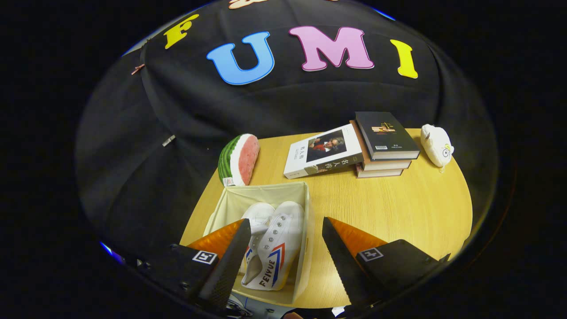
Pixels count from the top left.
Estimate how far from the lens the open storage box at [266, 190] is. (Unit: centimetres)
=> 29.5 cm.
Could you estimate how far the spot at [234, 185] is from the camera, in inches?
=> 19.1 in.
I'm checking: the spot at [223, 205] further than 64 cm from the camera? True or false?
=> False.
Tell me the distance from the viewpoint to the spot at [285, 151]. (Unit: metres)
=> 0.646 m.
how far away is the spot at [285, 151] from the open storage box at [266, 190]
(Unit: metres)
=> 0.376 m.
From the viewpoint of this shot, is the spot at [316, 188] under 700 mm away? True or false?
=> True.
